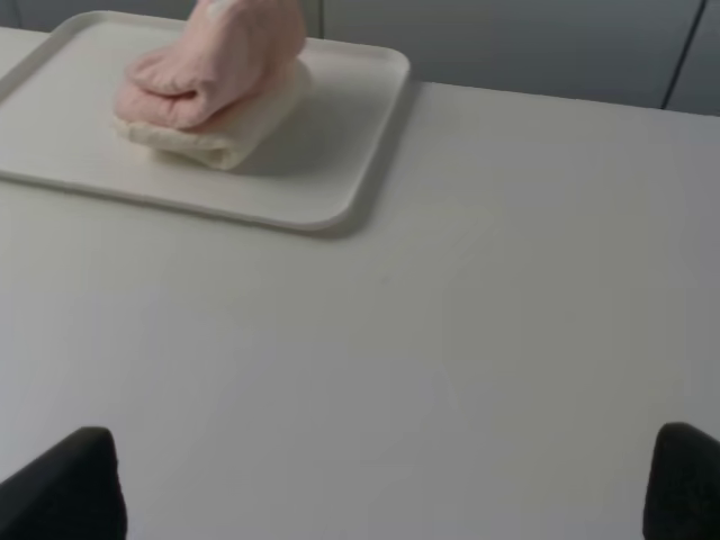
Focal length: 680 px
3D dist the surface at 604,95 to the pink towel @ 219,62 ... 16.1 inches
depth of the tray @ 338,170 ... 22.2 inches
